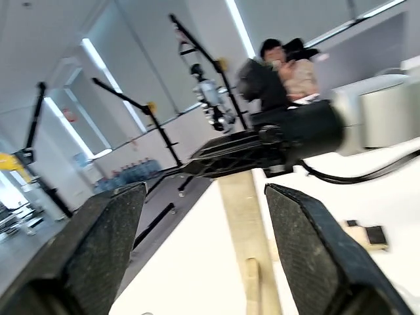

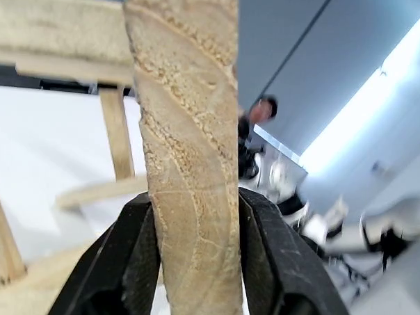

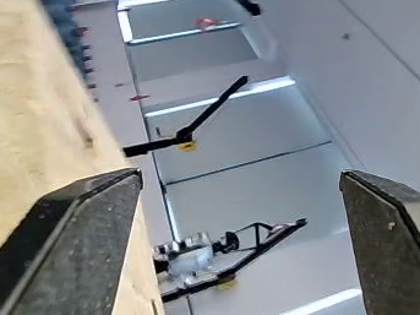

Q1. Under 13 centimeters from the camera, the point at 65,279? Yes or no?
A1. yes

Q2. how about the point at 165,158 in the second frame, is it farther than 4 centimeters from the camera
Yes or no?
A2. yes

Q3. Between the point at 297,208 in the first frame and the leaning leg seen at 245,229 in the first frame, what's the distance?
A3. about 11.7 centimeters

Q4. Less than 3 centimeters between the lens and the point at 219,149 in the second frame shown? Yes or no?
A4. no

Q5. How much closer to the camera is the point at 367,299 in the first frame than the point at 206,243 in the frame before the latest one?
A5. 2.4 centimeters

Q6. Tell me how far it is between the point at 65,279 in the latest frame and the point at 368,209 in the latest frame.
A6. about 6.3 centimeters

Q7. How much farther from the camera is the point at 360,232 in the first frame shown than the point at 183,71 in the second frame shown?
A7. 23.7 centimeters

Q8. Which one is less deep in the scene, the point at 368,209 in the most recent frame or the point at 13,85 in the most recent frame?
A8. the point at 368,209 in the most recent frame

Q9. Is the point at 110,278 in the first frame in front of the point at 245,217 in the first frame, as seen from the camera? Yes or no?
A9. yes

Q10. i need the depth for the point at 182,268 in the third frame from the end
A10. about 40.3 centimeters

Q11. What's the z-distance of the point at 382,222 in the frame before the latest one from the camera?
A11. about 35.9 centimeters

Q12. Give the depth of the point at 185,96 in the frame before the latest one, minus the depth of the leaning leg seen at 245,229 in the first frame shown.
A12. -11.5 centimeters

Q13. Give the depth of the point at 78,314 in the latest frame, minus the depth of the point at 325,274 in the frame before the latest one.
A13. 2.5 centimeters

